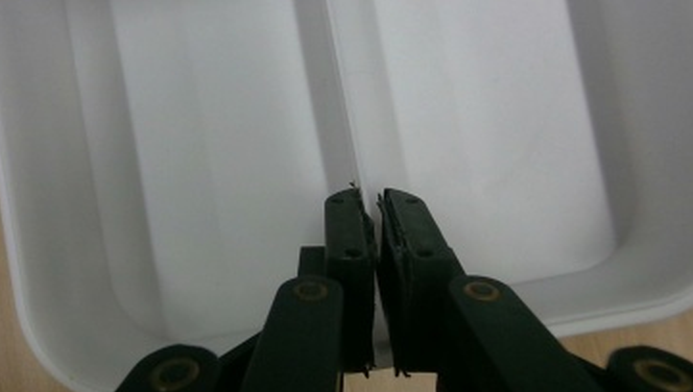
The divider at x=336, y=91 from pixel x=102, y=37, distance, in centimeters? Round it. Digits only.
11

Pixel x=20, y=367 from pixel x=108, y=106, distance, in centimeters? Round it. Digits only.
15

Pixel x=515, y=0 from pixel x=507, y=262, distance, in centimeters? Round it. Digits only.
12

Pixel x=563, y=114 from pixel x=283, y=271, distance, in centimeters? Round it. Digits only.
15

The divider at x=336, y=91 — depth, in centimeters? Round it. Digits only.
19

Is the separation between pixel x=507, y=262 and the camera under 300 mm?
Yes

